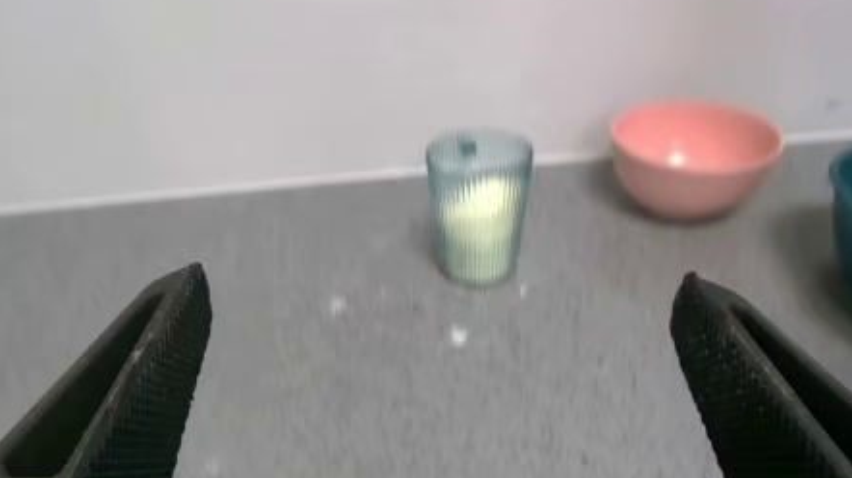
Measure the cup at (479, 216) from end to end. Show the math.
True size: about 12.9 cm
Opposite edges: (479, 130), (479, 286)
Size in pixels = 286 - 130 = 156 px
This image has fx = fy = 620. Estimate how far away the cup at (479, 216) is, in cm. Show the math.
Distance = focal length * true size / size in pixels = 620 * 12.9 / 156 = 51.3 cm
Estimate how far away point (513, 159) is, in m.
0.501
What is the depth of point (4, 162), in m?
0.686
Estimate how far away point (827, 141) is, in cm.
67.6
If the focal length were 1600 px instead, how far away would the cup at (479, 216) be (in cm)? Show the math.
Distance = focal length * true size / size in pixels = 1600 * 12.9 / 156 = 132.3 cm
